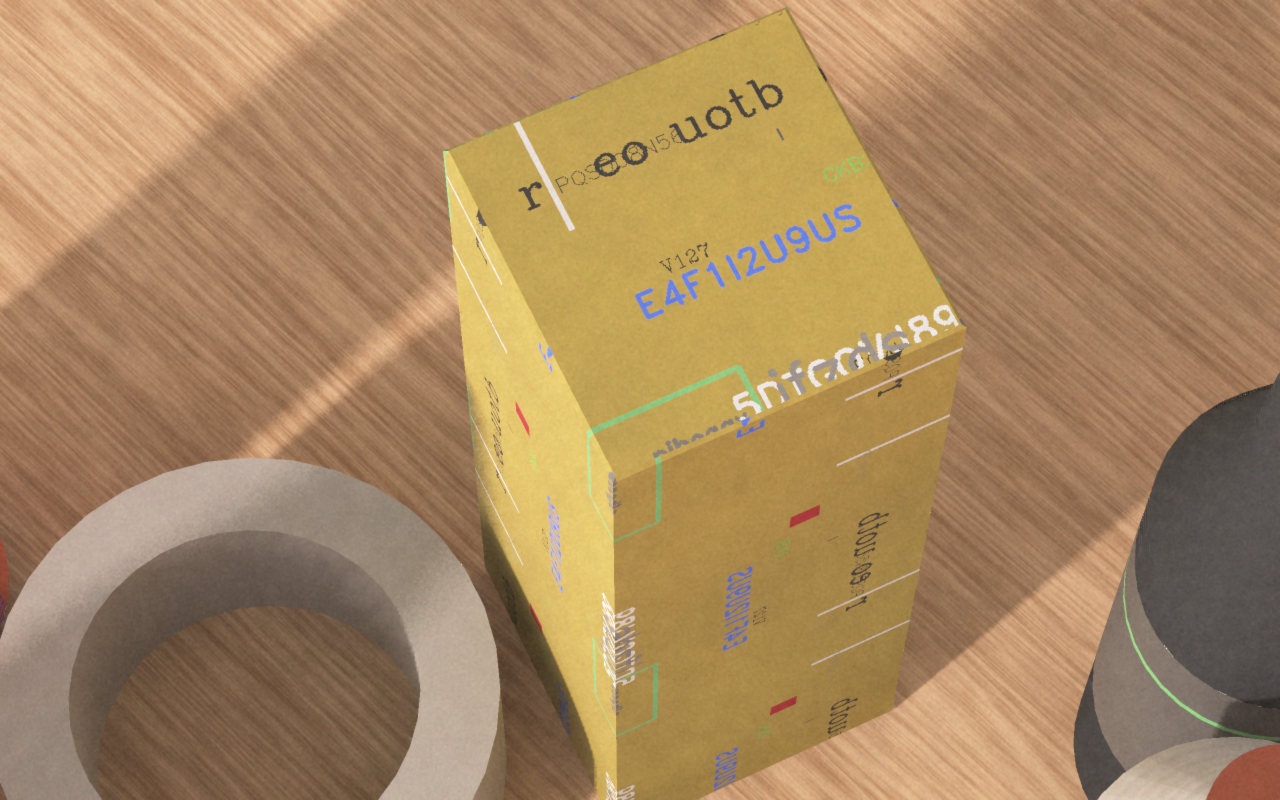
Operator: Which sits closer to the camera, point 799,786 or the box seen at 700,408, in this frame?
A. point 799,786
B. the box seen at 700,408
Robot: B
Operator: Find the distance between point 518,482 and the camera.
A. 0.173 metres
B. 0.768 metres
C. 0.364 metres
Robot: B
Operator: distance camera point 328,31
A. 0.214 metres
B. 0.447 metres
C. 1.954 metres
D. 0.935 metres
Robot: D
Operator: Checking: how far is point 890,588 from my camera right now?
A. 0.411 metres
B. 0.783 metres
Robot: B
